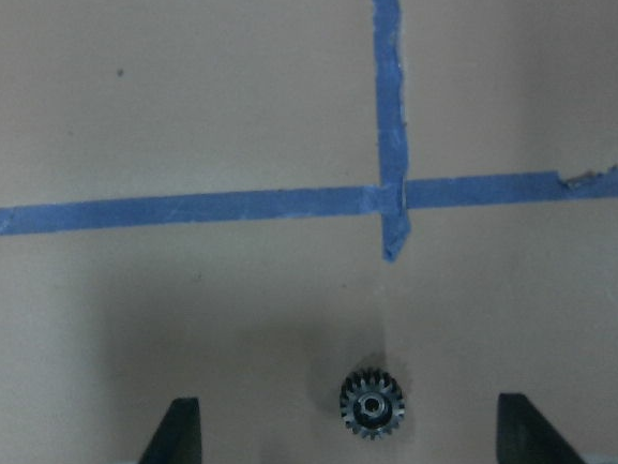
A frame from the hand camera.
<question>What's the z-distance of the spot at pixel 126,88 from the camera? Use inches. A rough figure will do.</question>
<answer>7 inches</answer>
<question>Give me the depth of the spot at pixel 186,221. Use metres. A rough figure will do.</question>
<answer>0.18 metres</answer>
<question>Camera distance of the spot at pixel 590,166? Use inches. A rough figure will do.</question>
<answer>7 inches</answer>
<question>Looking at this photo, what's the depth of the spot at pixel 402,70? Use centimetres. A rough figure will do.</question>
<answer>17 centimetres</answer>
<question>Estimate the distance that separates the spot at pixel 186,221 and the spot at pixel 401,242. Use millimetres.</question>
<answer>76 millimetres</answer>
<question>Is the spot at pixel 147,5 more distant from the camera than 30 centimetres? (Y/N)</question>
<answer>N</answer>
